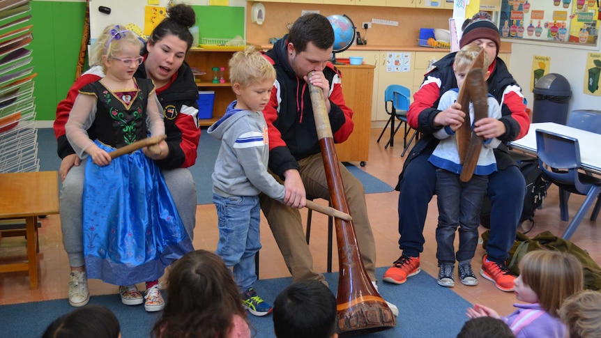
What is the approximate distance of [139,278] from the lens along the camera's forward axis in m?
2.49

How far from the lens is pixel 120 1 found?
617 centimetres

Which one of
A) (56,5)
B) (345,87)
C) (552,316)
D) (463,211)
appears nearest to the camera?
(552,316)

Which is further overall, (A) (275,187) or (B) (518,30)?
(B) (518,30)

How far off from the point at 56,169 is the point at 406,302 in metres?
3.10

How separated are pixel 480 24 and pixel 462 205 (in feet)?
2.98

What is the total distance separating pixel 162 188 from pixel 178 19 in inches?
28.8

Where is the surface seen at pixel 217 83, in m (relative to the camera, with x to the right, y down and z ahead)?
(-0.90, -0.92, 6.56)

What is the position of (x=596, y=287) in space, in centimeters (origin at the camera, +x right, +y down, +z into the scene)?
(133, 53, 273)

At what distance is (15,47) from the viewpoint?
2934mm

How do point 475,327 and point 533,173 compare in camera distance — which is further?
point 533,173

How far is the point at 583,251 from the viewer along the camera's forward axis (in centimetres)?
306

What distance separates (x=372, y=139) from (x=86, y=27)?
315 cm

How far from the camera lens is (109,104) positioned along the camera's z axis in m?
2.42

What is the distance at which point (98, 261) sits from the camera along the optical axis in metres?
2.47

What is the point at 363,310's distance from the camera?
2.20 m

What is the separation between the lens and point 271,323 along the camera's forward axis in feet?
8.07

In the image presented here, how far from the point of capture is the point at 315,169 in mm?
2773

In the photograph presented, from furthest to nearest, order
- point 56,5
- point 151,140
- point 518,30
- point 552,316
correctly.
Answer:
point 518,30, point 56,5, point 151,140, point 552,316

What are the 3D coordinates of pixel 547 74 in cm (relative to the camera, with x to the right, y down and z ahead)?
(270, -103, 663)

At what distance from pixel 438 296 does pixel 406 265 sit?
0.23 metres

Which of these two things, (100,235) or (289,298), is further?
(100,235)

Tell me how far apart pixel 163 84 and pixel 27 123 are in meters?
1.26
